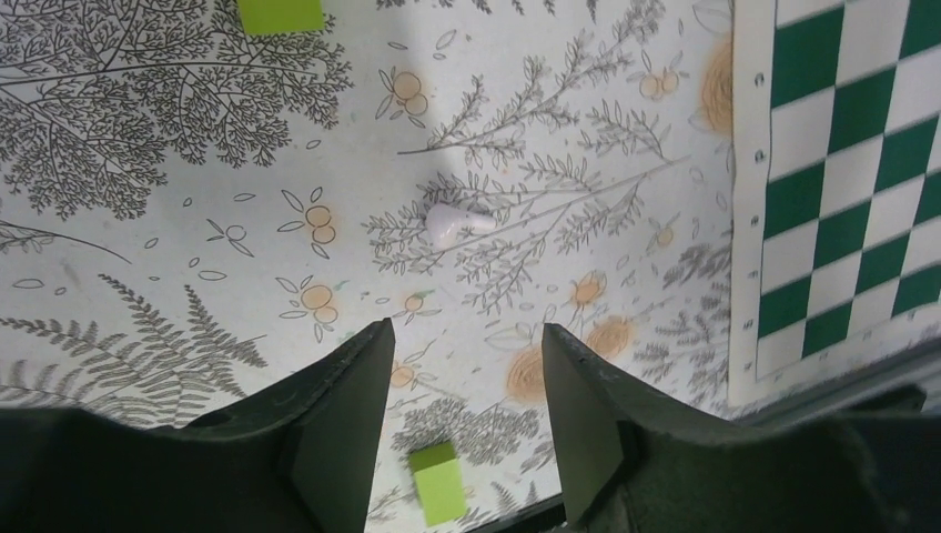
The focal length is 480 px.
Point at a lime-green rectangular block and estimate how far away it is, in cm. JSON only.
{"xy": [433, 461], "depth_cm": 25.6}
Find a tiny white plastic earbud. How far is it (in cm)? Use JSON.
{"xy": [445, 221], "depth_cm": 20.3}
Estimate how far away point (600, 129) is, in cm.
20.8
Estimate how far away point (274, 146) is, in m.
0.17
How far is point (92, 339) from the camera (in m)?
0.19
